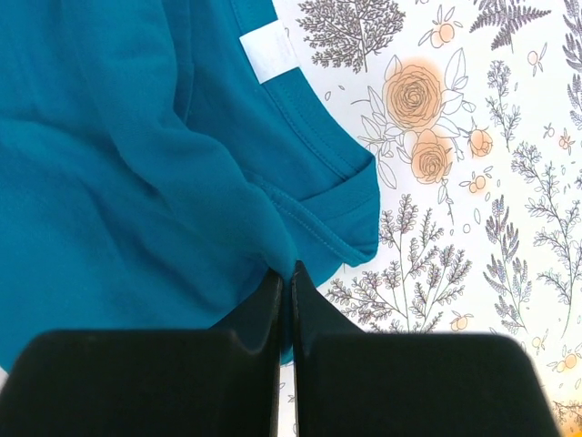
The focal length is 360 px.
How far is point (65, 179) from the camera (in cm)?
16.9
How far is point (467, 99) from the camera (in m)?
0.23
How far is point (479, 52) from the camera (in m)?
0.22
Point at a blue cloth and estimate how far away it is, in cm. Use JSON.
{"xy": [165, 177], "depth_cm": 15.7}
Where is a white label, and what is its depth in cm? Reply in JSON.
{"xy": [267, 45], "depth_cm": 19.2}
